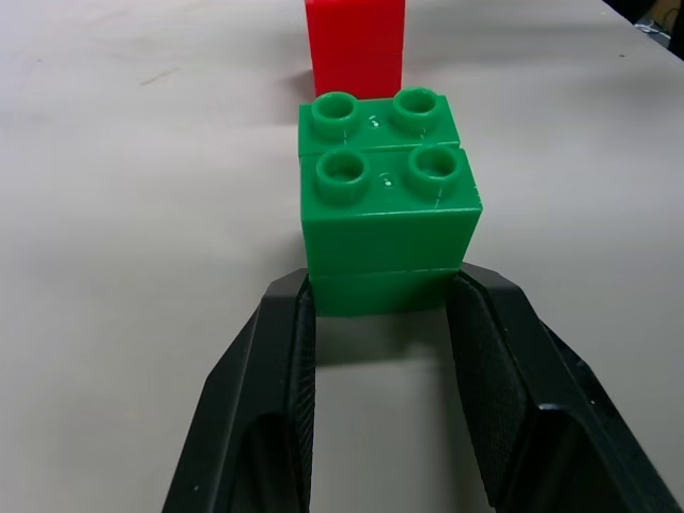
Who's closer to the camera, point (347, 478) or point (390, 104)? Reply in plain English.
Answer: Between point (347, 478) and point (390, 104), the lens is nearest to point (347, 478).
Quick one: depth of point (312, 264) in centimetres? Reply in plain English.
Answer: Point (312, 264) sits 8.9 cm from the camera.
Say the depth of point (532, 255). Answer in centimetres. Reply in plain English.
Answer: Point (532, 255) lies at roughly 9.7 cm from the camera.
camera to point (372, 363) distance pls
Answer in centimetres. Reply in plain English.
Answer: From the viewpoint of this photo, point (372, 363) is 8.7 cm away.
i need the depth for point (322, 235)
Answer in centimetres. Reply in plain English.
Answer: The camera is separated from point (322, 235) by 8.1 cm.
What's the camera depth reading for point (490, 302) in centimetres? Reply in plain English.
Answer: The range from the camera to point (490, 302) is 8.1 cm.
Measure the straight-line distance from point (532, 255) to point (390, 104). Answer in centimetres. Reply in plain English.
Answer: A string stretched from point (532, 255) to point (390, 104) would measure 4.8 cm.
